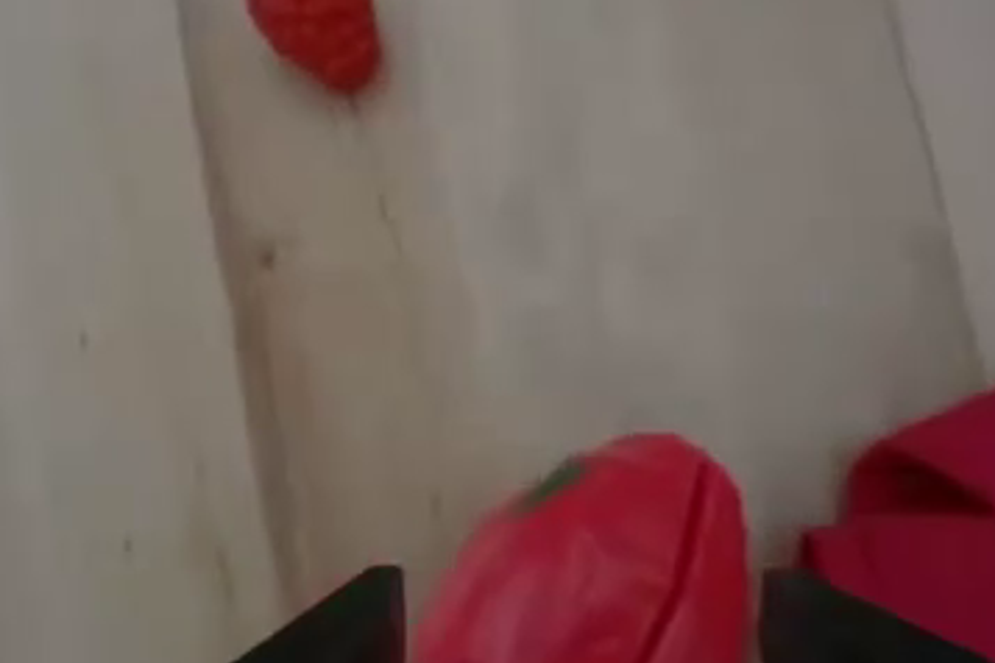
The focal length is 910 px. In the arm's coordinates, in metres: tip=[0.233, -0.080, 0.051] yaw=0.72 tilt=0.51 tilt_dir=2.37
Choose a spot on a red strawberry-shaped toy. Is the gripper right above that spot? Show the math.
Red strawberry-shaped toy: pixel (578, 656)
Where the gripper would land: (582, 616)
Offset right in the picture ≈ -0.001 m
Offset up in the picture ≈ -0.006 m
Picture right, in the arm's axes = (cos(yaw), sin(yaw)) = (cos(0.72), sin(0.72)) = (0.752, 0.659)
Picture up, in the arm's axes = (-sin(yaw), cos(yaw)) = (-0.659, 0.752)
Move = offset right · picture right + offset up · picture up = -0.001 · (0.752, 0.659) + (-0.006) · (-0.659, 0.752) = (0.003, -0.005) m
Goal = tip + move = (0.233, -0.080) + (0.003, -0.005) = (0.236, -0.085) m
Length of the move = √(0.003² + (-0.005)²) = 0.006 m
Lined up (within 0.02 m)? 0.006 < 0.02, so yes
